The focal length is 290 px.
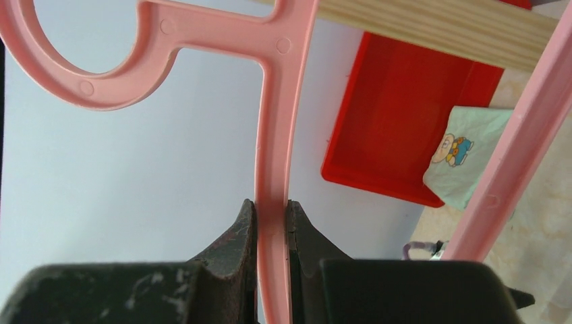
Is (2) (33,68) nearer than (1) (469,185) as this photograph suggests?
Yes

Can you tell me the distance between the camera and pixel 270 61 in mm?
111

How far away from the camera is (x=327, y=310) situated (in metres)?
0.03

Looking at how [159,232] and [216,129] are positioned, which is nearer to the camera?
[216,129]

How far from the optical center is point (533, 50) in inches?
10.36

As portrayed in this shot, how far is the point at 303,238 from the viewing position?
92 millimetres

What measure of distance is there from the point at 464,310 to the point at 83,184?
2.484ft

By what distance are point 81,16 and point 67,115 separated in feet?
0.64

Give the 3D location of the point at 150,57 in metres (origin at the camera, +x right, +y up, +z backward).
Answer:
(-0.054, 0.043, -0.116)

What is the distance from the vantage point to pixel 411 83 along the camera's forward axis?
2.051ft

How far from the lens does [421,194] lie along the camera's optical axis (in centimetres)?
65.1

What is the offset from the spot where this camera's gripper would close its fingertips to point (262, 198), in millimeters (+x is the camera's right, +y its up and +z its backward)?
(-7, 6, 22)

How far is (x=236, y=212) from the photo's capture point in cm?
69.3

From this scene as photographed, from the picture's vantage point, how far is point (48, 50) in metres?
0.12

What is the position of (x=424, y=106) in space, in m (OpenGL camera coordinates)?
(0.307, 0.128, -0.645)

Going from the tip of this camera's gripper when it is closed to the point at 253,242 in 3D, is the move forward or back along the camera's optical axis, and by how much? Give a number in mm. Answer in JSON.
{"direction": "back", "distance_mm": 61}

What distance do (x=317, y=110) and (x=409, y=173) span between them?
0.26m

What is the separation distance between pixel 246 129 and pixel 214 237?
0.28 metres

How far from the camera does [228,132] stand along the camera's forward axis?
2.076 feet

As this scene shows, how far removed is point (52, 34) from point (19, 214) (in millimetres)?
394

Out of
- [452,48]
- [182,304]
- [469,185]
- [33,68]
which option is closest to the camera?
[182,304]

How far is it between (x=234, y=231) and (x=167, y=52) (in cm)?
7.4

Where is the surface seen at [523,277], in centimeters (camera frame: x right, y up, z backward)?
(37.4, -18.0, -45.5)

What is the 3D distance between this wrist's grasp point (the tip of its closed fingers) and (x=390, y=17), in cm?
18.6

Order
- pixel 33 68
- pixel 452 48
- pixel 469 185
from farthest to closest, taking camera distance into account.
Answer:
pixel 469 185
pixel 452 48
pixel 33 68

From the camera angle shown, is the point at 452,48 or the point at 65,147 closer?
the point at 452,48

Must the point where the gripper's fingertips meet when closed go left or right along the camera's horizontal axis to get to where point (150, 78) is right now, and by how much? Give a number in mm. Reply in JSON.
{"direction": "left", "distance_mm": 51}
